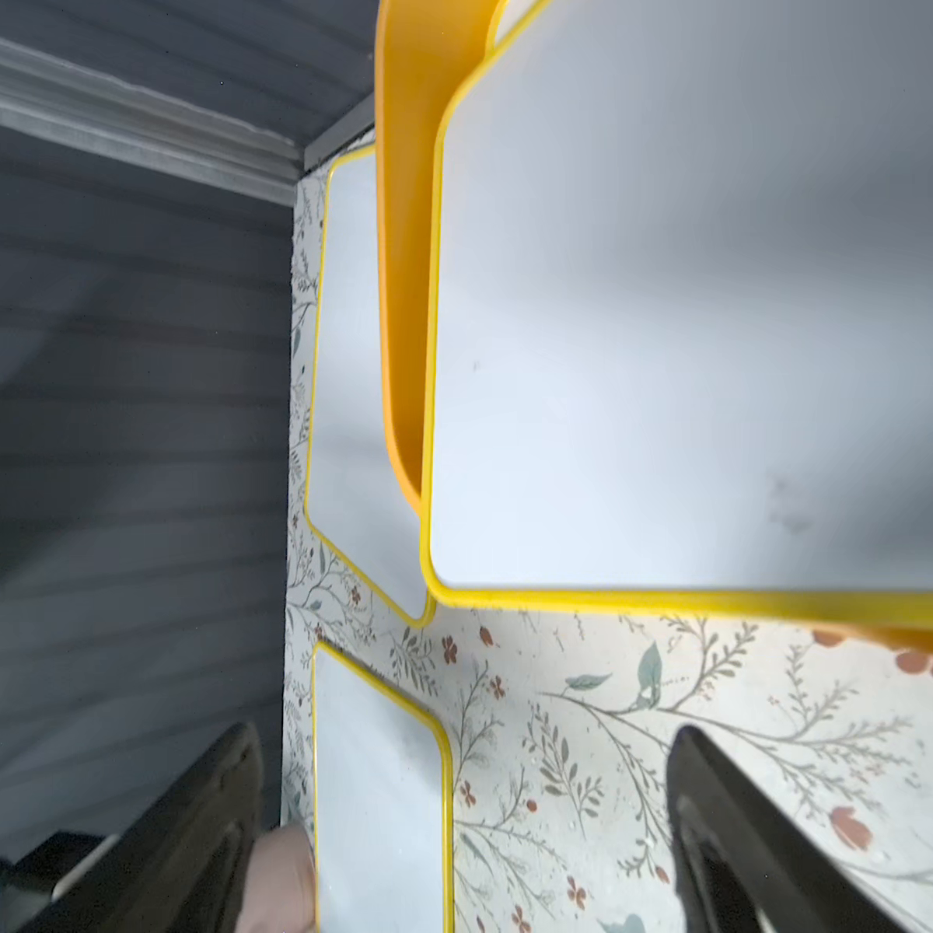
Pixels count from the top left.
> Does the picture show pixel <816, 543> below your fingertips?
no
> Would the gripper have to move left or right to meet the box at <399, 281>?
left
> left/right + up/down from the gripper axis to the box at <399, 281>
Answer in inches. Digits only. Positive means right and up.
[-1.3, 1.9]
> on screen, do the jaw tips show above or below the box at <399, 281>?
below
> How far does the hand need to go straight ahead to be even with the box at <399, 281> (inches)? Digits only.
7.1
